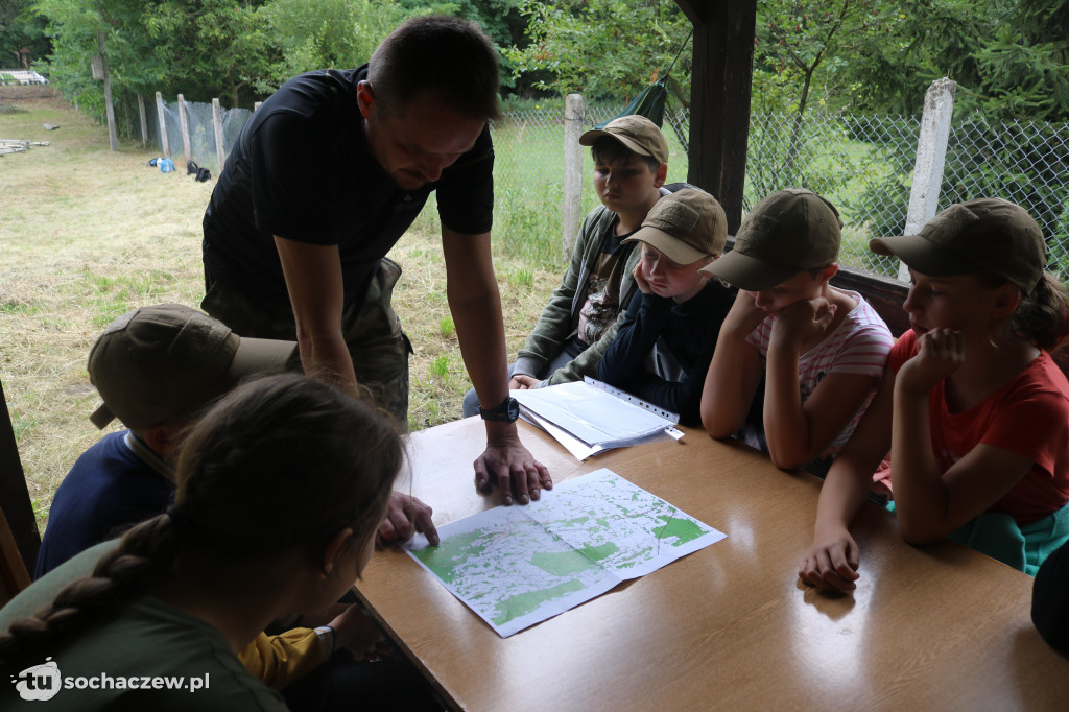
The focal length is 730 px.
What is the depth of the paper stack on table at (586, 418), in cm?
168.3
